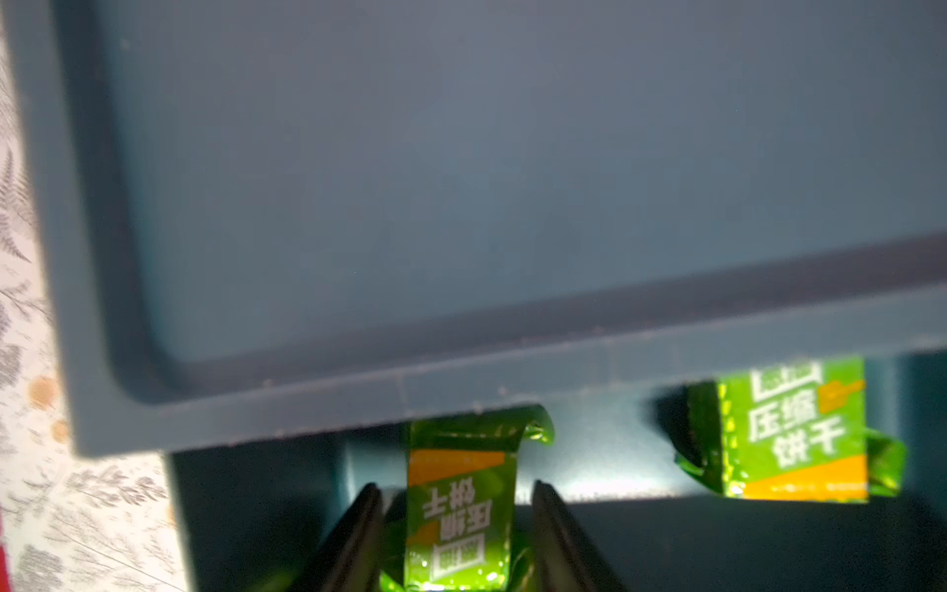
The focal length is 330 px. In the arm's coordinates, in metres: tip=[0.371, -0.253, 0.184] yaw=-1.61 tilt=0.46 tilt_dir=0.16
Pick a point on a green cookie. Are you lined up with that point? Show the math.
Green cookie: pixel (459, 516)
Where the gripper would land: (461, 495)
Offset right in the image: about 0.001 m
Offset up in the image: about 0.002 m
Image right, in the arm's axes = (cos(yaw), sin(yaw)) = (cos(-1.61), sin(-1.61)) = (-0.039, -0.999)
Image up, in the arm's axes = (-sin(yaw), cos(yaw)) = (0.999, -0.039)
Move = offset right * image right + offset up * image up = 0.001 * (-0.039, -0.999) + 0.002 * (0.999, -0.039) = (0.002, -0.001) m
Goal = tip + move = (0.371, -0.253) + (0.002, -0.001) = (0.373, -0.254) m
Length of the move = sqrt(0.002^2 + (-0.001)^2) = 0.002 m
Lined up (within 0.02 m)? 0.002 < 0.02, so yes
